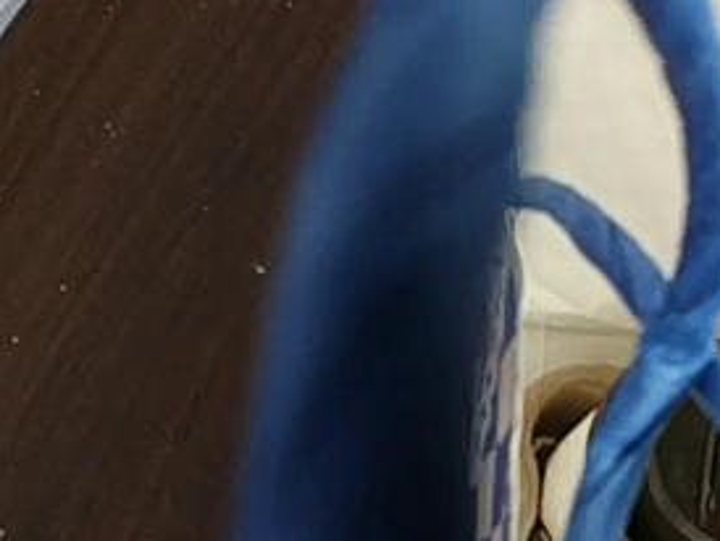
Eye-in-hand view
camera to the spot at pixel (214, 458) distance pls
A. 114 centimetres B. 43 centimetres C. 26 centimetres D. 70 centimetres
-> B. 43 centimetres
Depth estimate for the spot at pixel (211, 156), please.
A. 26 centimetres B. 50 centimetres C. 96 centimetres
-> B. 50 centimetres
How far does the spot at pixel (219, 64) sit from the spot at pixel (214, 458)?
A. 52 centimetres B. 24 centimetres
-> B. 24 centimetres
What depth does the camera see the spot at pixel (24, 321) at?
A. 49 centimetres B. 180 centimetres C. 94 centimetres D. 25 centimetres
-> A. 49 centimetres
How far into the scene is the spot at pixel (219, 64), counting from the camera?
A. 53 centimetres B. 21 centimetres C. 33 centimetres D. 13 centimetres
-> A. 53 centimetres
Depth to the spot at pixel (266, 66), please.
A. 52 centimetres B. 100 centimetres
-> A. 52 centimetres
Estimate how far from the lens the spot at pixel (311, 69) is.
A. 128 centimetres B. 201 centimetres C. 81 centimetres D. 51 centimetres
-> D. 51 centimetres
